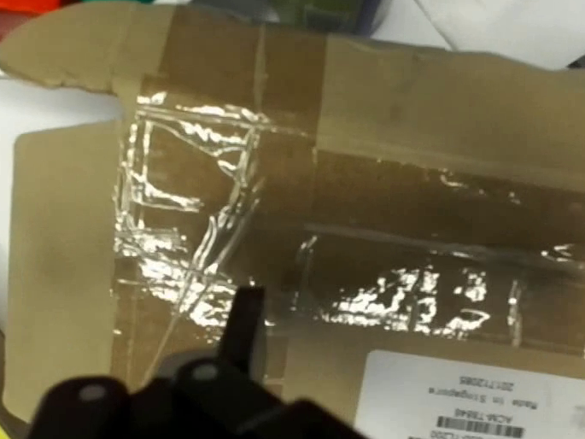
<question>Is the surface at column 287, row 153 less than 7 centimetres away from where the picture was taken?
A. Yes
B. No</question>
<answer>B. No</answer>
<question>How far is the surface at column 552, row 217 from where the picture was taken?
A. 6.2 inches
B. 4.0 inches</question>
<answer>A. 6.2 inches</answer>
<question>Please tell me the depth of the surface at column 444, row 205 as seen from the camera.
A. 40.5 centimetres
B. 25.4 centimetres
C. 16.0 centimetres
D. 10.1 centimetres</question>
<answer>C. 16.0 centimetres</answer>
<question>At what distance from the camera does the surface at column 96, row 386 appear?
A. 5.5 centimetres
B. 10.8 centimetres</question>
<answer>B. 10.8 centimetres</answer>
